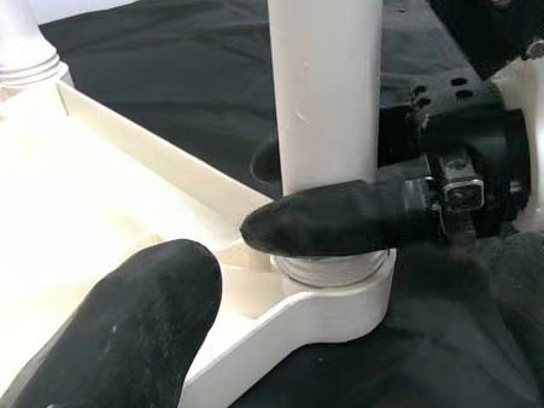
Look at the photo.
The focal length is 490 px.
Which would the camera see as farther away: the point at <326, 15> or the point at <296, 292>?
a. the point at <326, 15>
b. the point at <296, 292>
-> b
I'd like the distance from the camera to the point at <42, 290>.
a. 229 mm
b. 121 mm
-> a
For this image, determine the depth of the point at <200, 262>.
a. 133 mm
b. 64 mm
c. 92 mm
d. 44 mm
-> c
